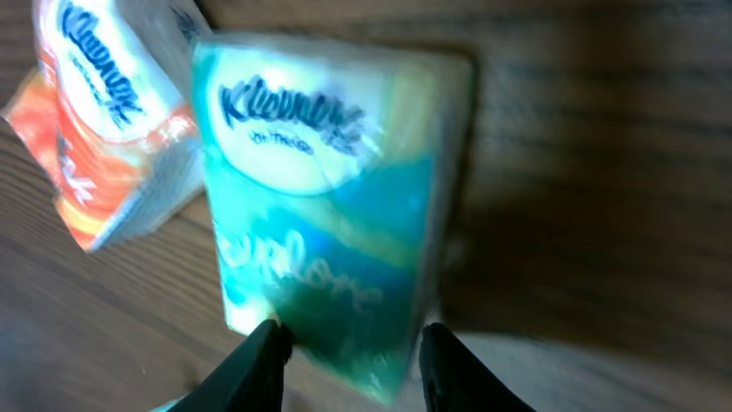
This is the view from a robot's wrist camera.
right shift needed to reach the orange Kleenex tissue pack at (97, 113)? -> No.
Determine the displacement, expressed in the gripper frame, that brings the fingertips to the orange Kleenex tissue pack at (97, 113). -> Left 6.2 cm / up 5.5 cm / forward 1.5 cm.
